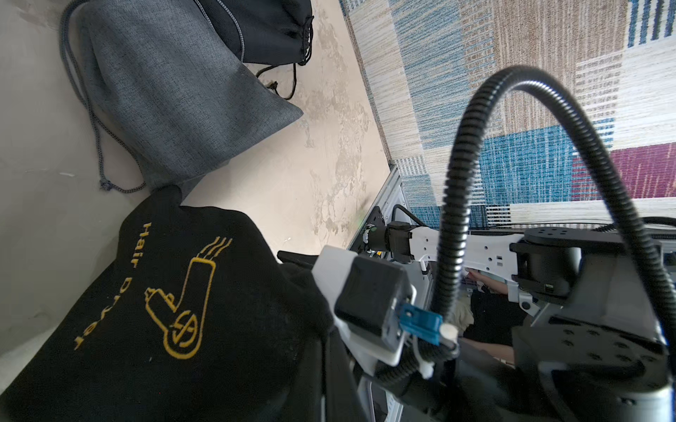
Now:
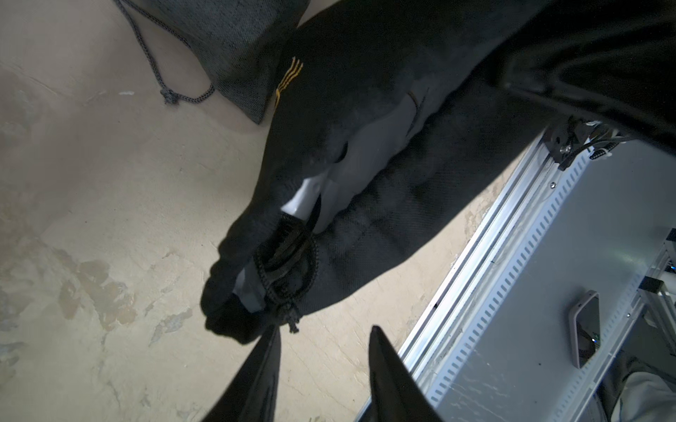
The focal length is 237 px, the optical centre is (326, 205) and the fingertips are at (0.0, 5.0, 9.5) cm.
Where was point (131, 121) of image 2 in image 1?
[61, 194]
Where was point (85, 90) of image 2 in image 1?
[28, 164]
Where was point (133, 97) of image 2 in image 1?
[72, 178]
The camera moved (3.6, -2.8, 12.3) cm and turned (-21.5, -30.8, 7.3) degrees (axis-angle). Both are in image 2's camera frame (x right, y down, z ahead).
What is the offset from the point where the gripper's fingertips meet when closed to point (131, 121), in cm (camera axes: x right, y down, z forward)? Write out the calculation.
Same point in image 1: (61, 194)
Lens distortion: small
With the camera's turn undone = (61, 194) rotated by (21.5, 30.8, -7.3) degrees = (241, 135)
Disparity in x = 241 - 131 = 110 px
Pixels from centre = 241 - 326 = -85 px
Depth = (focal length * move right - pixels from centre * move ahead) / disparity = (237 * 3.6 - (-85) * 12.3) / 110 = (853.2 - (-1045.5)) / 110 = 1898.7 / 110 = 17.3 cm
Right of the camera ~ -14.3 cm
Down from the camera ~ -5.8 cm
From the fingertips = (right, down, depth) - fingertips = (-14.3, -5.8, 17.3) - (0.0, 5.0, 9.5) = (-14.3, -10.8, 7.8) cm
Would the fingertips close on that exact spot? no
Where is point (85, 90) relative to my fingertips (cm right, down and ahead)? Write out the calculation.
Same point in image 1: (28, 164)
Lens distortion: small
With the camera's turn undone = (28, 164) rotated by (21.5, 30.8, -7.3) degrees = (218, 118)
Disparity in x = 218 - 85 = 133 px
Pixels from centre = 218 - 326 = -108 px
Depth = (focal length * move right - pixels from centre * move ahead) / disparity = (237 * 3.6 - (-108) * 12.3) / 133 = (853.2 - (-1328.4)) / 133 = 2181.6 / 133 = 16.4 cm
Right of the camera ~ -16.7 cm
Down from the camera ~ -7.5 cm
From the fingertips = (right, down, depth) - fingertips = (-16.7, -7.5, 16.4) - (0.0, 5.0, 9.5) = (-16.7, -12.5, 6.9) cm
Would the fingertips close on that exact spot? no
